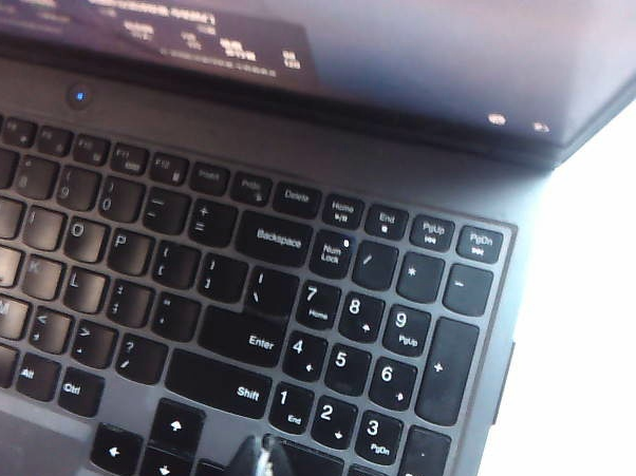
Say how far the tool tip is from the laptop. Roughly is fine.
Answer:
10 cm
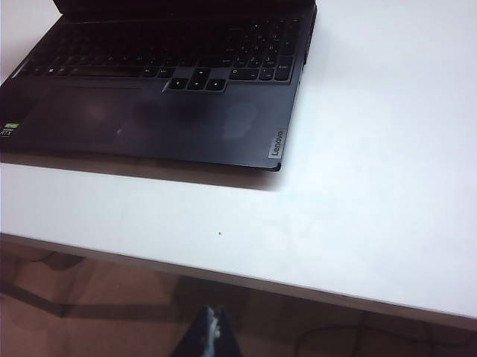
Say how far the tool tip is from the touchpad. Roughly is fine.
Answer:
32 cm
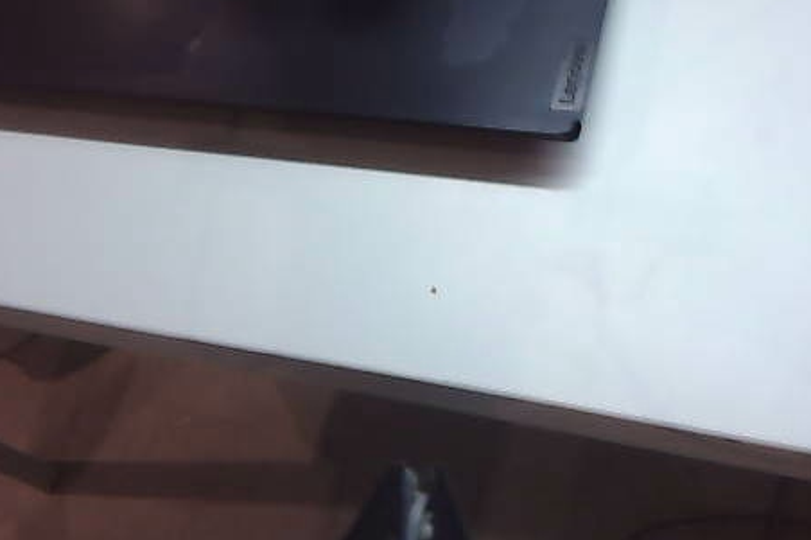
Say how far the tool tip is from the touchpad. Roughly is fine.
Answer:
32 cm
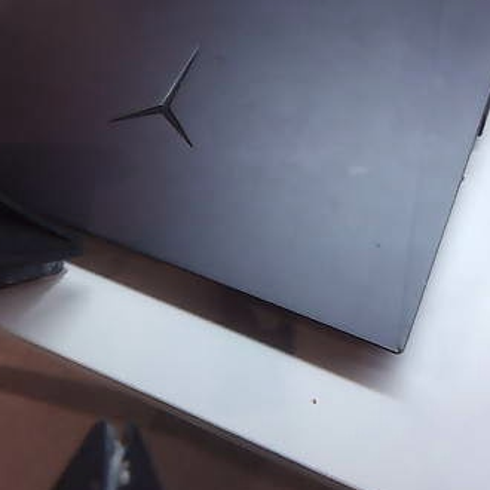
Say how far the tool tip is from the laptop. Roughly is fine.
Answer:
33 cm
